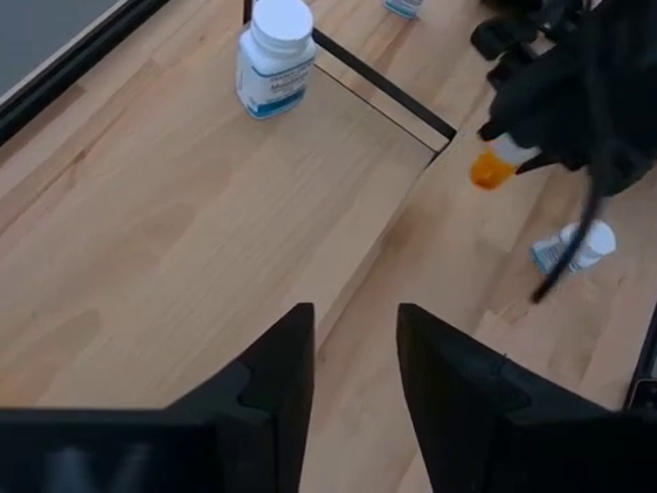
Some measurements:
Input: Give the horizontal offset in the image from the fingertips to the white cap at (282, 21). In inches, please.
Output: 1.4 inches to the left.
Input: Must the end effector translate rightward to align with the orange bottle at (496, 165)?
Output: Yep.
Input: How far away does the orange bottle at (496, 165) sit from the point where this was shot in inches?
Output: ~17.5 inches.
